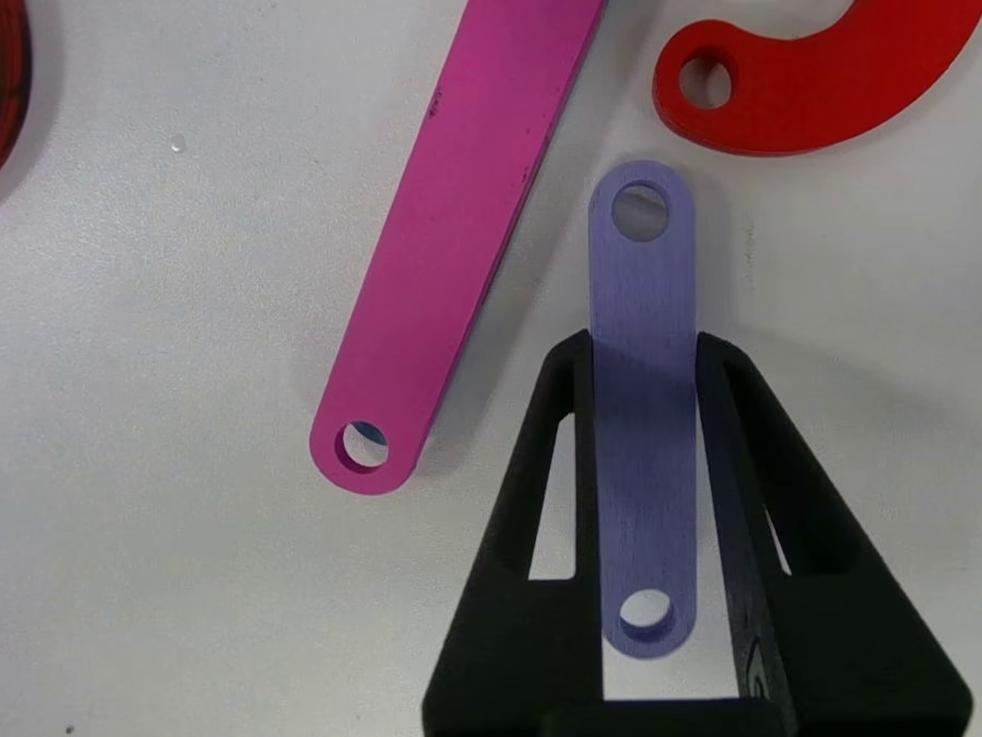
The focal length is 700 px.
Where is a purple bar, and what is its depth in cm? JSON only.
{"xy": [642, 326], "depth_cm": 11.8}
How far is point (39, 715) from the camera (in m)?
0.151
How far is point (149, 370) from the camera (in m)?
0.135
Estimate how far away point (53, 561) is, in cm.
14.3
